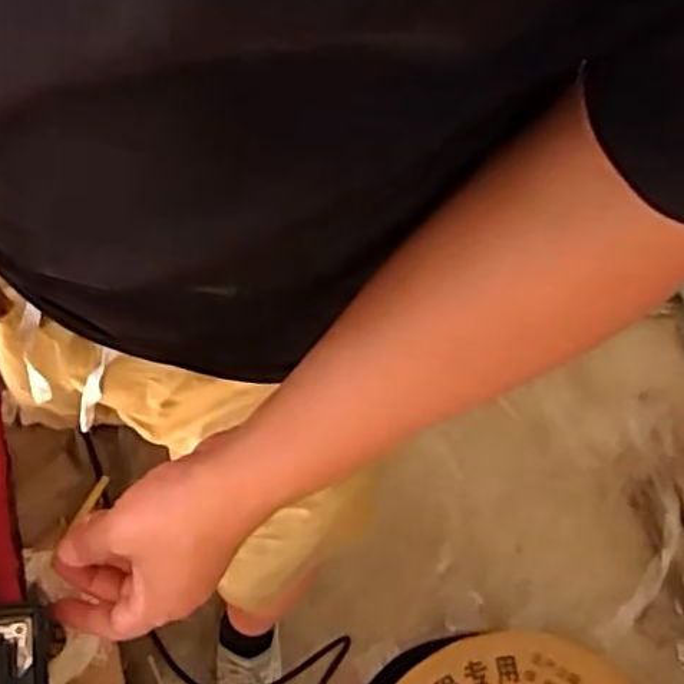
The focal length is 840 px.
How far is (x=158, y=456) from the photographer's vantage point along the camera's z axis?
4.368 ft

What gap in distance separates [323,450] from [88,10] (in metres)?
0.228

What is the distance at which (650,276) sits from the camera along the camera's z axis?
34.7cm

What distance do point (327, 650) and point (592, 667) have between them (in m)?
0.384

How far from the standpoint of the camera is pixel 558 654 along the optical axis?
120.9cm

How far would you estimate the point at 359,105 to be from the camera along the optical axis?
0.291m

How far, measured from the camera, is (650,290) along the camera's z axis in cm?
35.1

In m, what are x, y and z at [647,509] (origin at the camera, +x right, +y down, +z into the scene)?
(0.486, 0.277, 1.383)

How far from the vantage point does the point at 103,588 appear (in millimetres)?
500

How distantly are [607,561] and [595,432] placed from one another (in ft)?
0.747

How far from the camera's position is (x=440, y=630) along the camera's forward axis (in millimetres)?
1297

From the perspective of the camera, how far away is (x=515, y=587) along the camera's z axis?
4.385 ft

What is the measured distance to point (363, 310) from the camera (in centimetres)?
42.1

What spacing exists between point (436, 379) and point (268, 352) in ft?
0.475

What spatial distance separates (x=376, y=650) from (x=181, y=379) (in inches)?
33.39

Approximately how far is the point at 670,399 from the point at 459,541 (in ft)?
1.463

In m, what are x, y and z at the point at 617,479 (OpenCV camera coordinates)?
(0.450, 0.235, 1.424)

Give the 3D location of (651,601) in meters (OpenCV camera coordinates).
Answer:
(0.495, 0.423, 1.362)
